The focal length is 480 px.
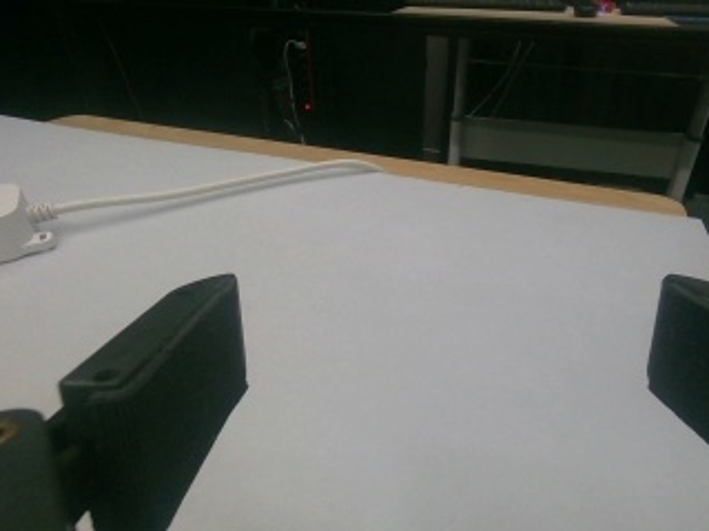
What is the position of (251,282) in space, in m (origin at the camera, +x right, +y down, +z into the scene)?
(-0.064, 0.010, 0.308)

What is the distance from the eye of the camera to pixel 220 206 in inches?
15.96

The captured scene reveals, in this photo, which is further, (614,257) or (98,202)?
(98,202)

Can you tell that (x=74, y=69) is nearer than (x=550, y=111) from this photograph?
Yes

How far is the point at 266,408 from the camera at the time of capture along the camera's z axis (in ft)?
0.72

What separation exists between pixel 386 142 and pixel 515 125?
0.64 metres

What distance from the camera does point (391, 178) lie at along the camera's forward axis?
454mm

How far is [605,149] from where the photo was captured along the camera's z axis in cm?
161.9

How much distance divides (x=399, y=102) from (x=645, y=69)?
0.98m

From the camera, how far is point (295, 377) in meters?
0.24

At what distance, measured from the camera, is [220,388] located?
0.275 feet

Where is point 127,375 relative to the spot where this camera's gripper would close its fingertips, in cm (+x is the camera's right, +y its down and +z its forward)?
(-4.5, 0.7, -5.0)

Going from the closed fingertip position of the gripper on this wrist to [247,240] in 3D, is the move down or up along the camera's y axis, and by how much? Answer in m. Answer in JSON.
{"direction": "up", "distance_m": 0.025}

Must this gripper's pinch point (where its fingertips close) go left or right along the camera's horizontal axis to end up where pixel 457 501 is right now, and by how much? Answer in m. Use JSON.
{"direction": "right", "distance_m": 0.021}

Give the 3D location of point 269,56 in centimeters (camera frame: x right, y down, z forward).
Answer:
(-33.8, -84.1, 195.9)

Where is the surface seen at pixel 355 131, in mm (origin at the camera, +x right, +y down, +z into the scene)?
(10, -618, 2226)

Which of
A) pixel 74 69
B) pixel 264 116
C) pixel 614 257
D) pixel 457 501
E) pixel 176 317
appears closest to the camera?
pixel 176 317

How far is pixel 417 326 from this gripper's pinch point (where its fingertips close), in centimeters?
15.8

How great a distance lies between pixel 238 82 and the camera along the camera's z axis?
162.2 centimetres

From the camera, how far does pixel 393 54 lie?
1.98 m

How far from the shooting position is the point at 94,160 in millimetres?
509

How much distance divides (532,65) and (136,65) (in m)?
1.50

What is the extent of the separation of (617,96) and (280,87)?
1.39m

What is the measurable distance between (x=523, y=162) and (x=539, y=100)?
43.4 centimetres

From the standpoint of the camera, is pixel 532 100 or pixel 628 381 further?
pixel 532 100

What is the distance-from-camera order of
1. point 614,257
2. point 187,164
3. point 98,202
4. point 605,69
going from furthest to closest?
point 605,69 → point 187,164 → point 98,202 → point 614,257

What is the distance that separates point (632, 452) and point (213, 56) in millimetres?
1666
